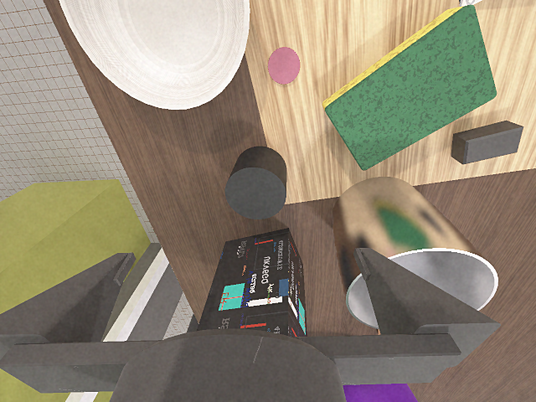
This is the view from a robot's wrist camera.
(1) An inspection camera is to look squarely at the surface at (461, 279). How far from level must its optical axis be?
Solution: 1 deg
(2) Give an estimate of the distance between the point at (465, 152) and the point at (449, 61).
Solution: 7cm
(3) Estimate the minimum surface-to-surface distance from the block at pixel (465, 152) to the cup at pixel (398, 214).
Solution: 4cm
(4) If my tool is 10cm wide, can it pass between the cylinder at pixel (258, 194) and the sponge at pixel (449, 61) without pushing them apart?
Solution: no
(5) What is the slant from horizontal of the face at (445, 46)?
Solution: 0 deg
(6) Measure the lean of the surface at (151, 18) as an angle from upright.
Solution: 90 deg
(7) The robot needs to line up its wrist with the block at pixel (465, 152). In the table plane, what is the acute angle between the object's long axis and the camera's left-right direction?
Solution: 18 deg
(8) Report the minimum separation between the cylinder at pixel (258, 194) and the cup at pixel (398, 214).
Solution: 5cm
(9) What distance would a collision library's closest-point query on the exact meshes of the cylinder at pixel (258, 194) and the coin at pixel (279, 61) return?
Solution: 5cm
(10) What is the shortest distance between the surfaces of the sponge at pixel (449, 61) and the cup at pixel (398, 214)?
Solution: 2cm
